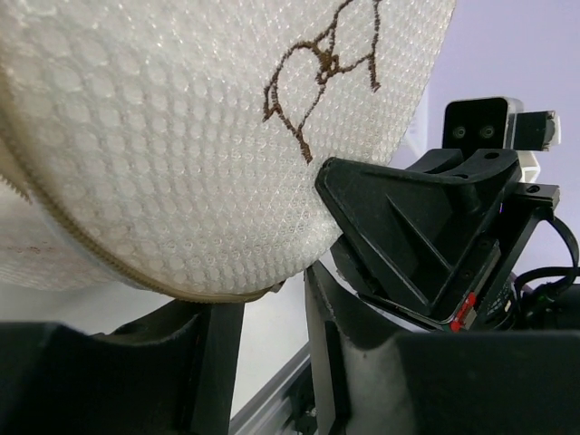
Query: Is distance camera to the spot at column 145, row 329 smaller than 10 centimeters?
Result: Yes
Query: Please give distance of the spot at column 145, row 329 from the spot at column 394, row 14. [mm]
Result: Looks like 116 millimeters.
